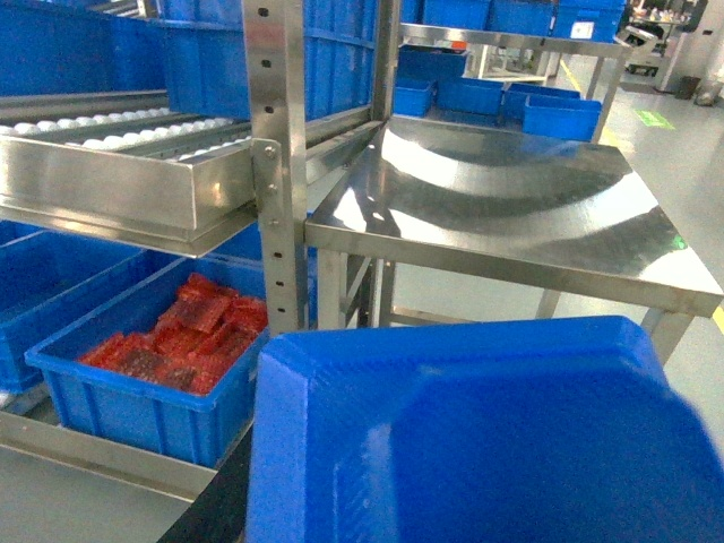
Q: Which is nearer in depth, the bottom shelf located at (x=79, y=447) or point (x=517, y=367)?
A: point (x=517, y=367)
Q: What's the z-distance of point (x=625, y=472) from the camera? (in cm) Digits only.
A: 7.6
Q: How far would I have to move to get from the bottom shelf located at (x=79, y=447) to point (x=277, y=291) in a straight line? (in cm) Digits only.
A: 50.1
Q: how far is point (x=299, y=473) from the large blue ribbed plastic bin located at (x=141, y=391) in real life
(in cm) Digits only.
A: 74.3
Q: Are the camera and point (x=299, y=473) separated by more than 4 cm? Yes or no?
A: Yes
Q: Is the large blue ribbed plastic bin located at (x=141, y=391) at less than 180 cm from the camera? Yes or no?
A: Yes
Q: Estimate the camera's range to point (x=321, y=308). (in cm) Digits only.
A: 73.7
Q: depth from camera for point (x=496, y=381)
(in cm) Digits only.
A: 8.6
